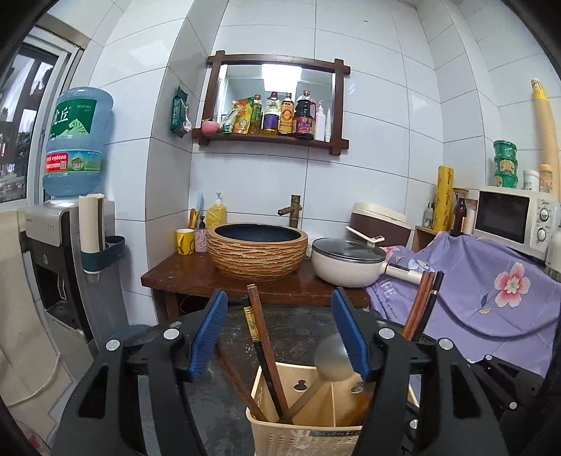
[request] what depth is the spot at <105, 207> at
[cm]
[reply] 59.4 cm
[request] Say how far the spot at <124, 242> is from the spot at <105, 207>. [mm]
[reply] 157 mm
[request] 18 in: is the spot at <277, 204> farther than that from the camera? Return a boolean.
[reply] true
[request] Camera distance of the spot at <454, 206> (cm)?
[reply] 86.4 cm
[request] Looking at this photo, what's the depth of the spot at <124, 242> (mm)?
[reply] 624 mm
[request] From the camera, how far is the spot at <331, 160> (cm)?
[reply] 102.8 cm
